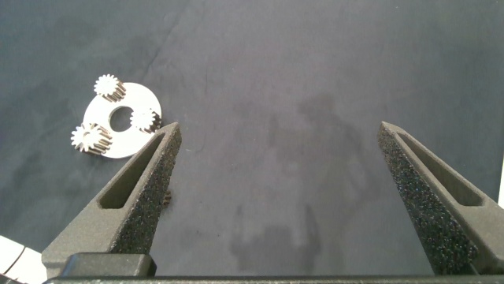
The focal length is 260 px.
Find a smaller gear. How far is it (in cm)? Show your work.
Location: (91, 138)
Edges: (89, 152), (94, 123)
Apparent size = √((94 − 89)² + (152 − 123)²) = 29 px
True size ≈ 4.8 cm
Depth = focal length × true size / apparent size = 260 × 4.8 / 29 = 43.0 cm
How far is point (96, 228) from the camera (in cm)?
7.0
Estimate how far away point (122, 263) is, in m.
0.06
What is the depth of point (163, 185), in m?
0.10
